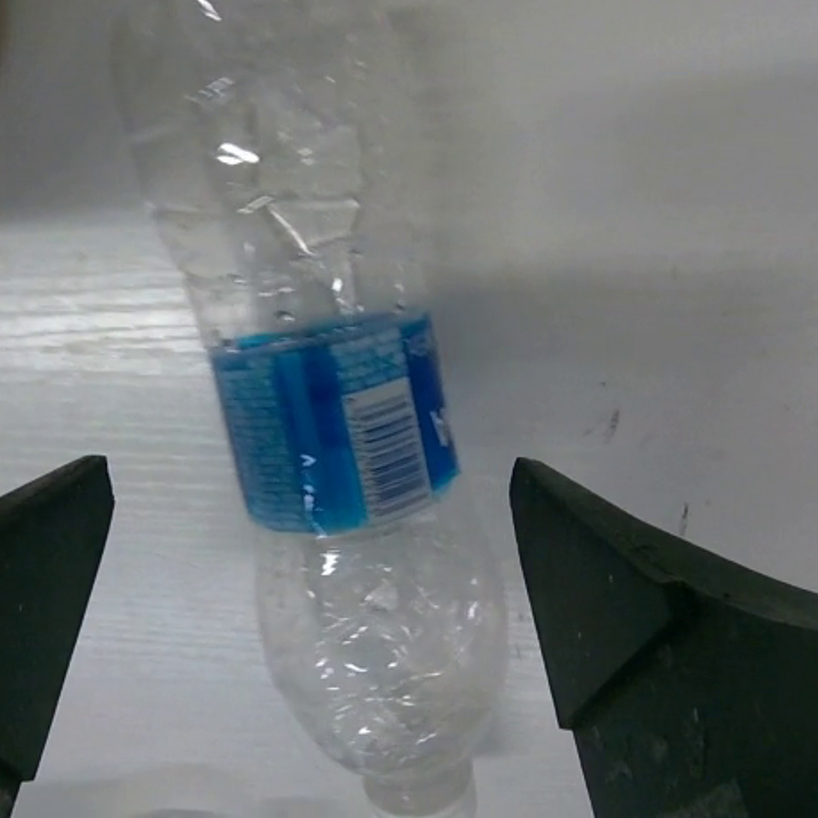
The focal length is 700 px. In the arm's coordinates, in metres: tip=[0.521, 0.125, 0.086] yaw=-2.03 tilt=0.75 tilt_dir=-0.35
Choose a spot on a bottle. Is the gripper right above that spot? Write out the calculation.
Bottle: pixel (329, 442)
Going straight down, the gripper lands at: (312, 465)
Error right in the image ≈ 0.004 m
Error up in the image ≈ 0.005 m
Image right, in the arm's axes = (cos(yaw), sin(yaw)) = (cos(-2.03), sin(-2.03)) = (-0.443, -0.896)
Image up, in the arm's axes = (-sin(yaw), cos(yaw)) = (0.896, -0.443)
Move = error right × image right + error up × image up = 0.004 × (-0.443, -0.896) + 0.005 × (0.896, -0.443) = (0.003, -0.006) m
New position = tip + move = (0.521, 0.125) + (0.003, -0.006) = (0.524, 0.119) m
Length of the move = √(0.003² + (-0.006)²) = 0.007 m
Lined up (within 0.02 m)? 0.007 < 0.02, so yes
